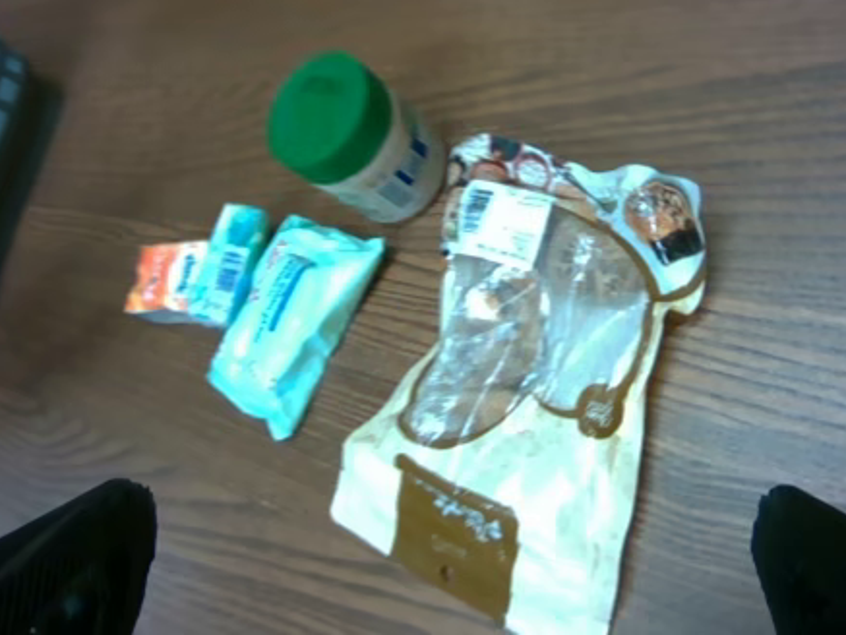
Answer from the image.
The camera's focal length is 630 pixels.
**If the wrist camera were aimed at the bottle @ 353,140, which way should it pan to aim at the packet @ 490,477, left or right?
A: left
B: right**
B

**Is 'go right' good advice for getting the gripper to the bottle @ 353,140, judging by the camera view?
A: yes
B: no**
B

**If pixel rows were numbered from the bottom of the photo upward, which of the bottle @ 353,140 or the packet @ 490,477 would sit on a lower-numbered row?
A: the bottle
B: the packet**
B

